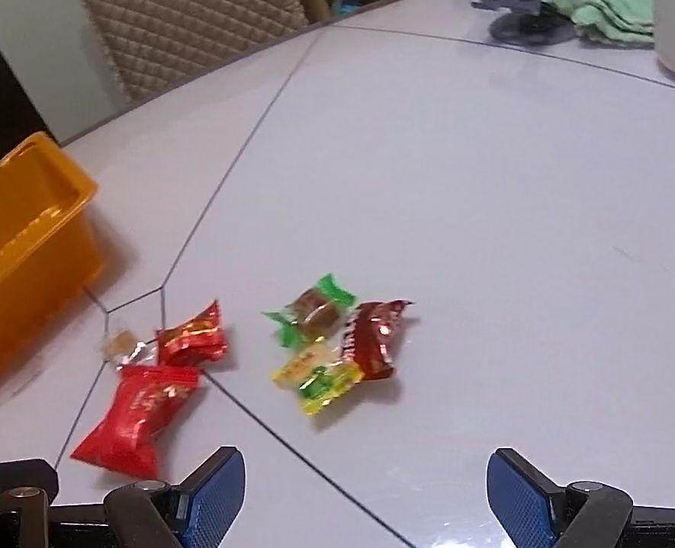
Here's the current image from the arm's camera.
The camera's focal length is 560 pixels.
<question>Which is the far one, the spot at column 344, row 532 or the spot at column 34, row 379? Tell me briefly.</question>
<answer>The spot at column 34, row 379, by depth.</answer>
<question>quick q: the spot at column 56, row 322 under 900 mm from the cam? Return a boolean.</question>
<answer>True</answer>
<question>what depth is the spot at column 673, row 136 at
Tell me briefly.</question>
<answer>Approximately 324 mm.</answer>
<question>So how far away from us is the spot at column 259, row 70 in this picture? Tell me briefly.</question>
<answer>Depth: 575 mm.</answer>
